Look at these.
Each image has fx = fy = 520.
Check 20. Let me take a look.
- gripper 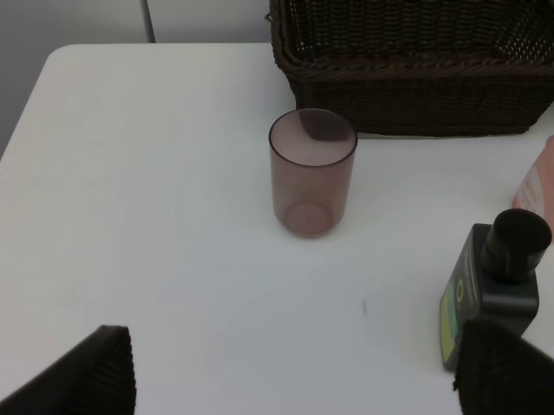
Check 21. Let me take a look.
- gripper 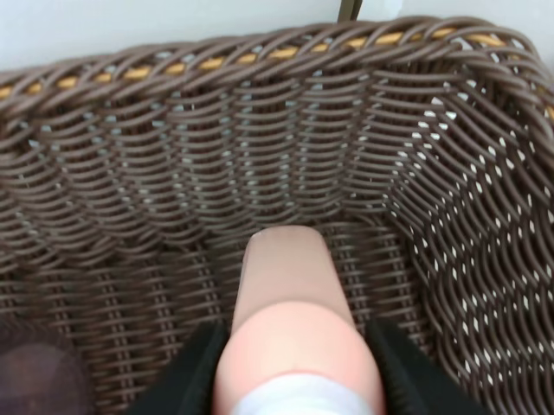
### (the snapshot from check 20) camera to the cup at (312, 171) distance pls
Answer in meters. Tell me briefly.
Depth: 0.393 m.

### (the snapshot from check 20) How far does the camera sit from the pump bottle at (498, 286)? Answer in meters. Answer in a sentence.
The camera is 0.310 m from the pump bottle at (498, 286).

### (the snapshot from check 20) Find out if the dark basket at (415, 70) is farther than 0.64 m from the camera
No.

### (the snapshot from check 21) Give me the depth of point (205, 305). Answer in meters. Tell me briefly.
0.227 m or so.

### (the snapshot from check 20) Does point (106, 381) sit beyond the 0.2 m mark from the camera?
No.

